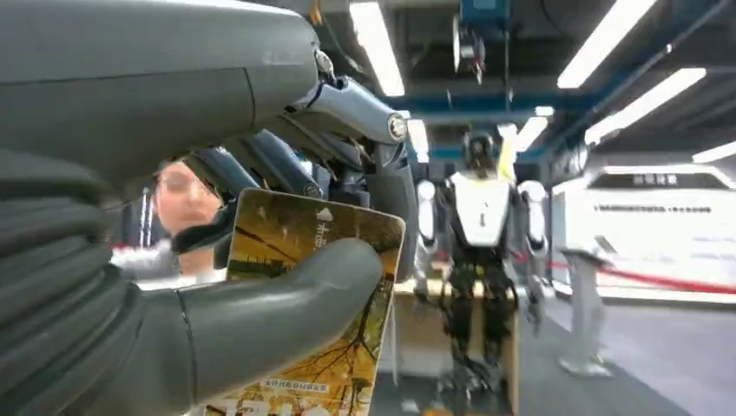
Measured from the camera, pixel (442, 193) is 1.9m away.
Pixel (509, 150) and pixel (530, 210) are 0.3m apart.
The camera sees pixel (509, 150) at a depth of 1.8m.
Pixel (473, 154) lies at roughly 1.9m from the camera.
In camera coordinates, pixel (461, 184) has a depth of 1.9m.
